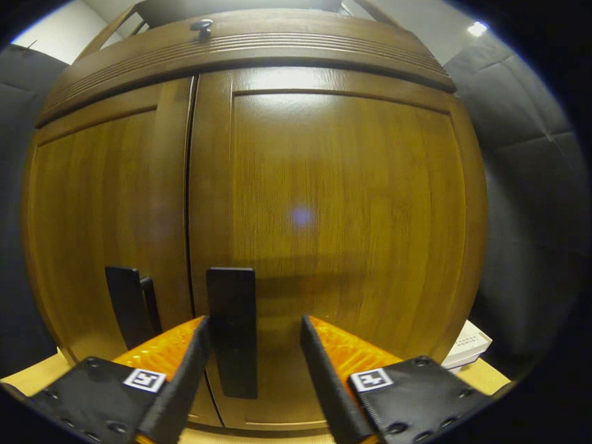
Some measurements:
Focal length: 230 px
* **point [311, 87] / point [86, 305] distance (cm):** 34.5
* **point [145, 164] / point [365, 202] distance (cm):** 18.5
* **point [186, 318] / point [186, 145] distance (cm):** 16.9
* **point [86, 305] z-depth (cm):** 15.0
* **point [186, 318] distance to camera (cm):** 16.2
